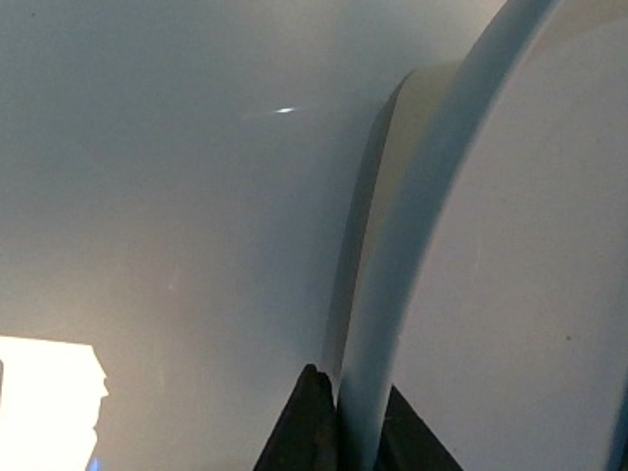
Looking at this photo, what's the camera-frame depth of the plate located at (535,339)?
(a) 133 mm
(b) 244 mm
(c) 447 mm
a
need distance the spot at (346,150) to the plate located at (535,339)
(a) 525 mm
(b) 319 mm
b
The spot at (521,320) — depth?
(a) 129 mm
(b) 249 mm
a
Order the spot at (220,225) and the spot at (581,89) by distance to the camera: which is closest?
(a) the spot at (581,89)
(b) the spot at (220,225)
a
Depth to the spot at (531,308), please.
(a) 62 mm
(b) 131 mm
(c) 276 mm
b
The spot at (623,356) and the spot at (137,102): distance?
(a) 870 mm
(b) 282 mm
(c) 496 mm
b
